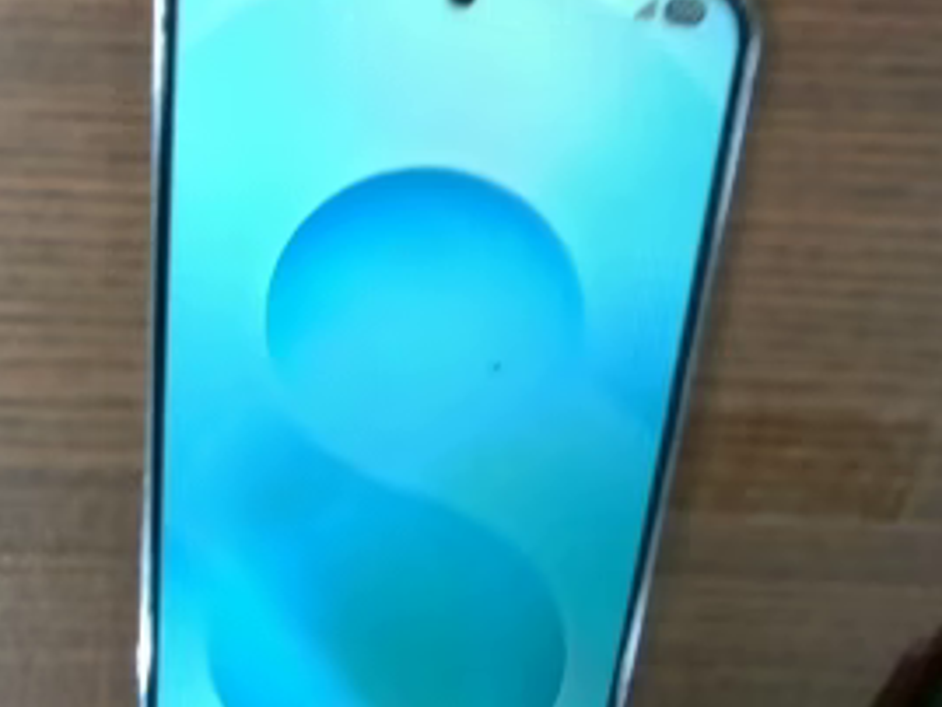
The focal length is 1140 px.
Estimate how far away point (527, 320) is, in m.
0.145
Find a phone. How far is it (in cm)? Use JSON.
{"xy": [453, 113], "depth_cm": 13.6}
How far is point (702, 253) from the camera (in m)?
0.142
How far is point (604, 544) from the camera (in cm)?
15.7
